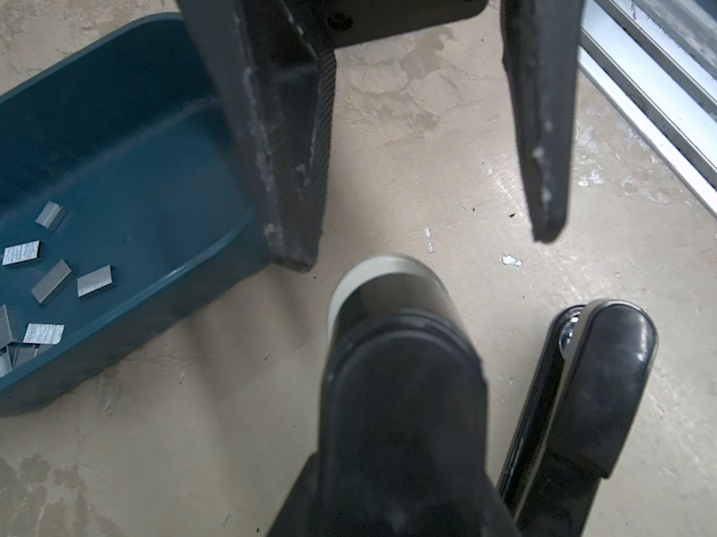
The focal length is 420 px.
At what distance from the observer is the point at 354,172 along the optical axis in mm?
275

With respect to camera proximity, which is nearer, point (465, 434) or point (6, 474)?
point (465, 434)

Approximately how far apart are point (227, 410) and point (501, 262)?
0.584 ft

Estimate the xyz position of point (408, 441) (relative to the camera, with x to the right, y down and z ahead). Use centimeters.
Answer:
(0.8, 2.4, 6.4)

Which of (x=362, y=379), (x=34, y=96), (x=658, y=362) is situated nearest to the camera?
(x=362, y=379)

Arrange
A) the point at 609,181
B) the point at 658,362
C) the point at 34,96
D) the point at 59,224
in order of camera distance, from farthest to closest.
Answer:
the point at 59,224 > the point at 34,96 > the point at 609,181 > the point at 658,362

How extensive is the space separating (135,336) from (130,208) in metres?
0.096

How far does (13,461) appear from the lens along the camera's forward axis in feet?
0.900

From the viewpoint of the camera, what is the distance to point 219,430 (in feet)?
0.822

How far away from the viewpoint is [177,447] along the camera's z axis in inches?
9.99

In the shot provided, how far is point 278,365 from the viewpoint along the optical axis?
25.2 cm

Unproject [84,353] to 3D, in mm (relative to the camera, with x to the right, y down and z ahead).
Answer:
(-140, 40, 231)

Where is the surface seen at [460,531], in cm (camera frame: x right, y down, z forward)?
(1.6, 3.8, 6.6)

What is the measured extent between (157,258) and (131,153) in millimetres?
85

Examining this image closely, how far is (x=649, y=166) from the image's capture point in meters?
0.234

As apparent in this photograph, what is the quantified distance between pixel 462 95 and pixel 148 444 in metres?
0.280

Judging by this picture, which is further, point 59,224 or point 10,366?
point 59,224

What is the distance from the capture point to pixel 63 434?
0.891ft

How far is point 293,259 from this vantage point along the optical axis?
8.7 cm

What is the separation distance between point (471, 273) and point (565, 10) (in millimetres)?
187

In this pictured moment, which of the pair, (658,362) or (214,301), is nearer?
(658,362)

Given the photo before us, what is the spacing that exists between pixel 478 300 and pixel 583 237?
71 millimetres

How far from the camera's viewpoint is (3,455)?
0.908 feet
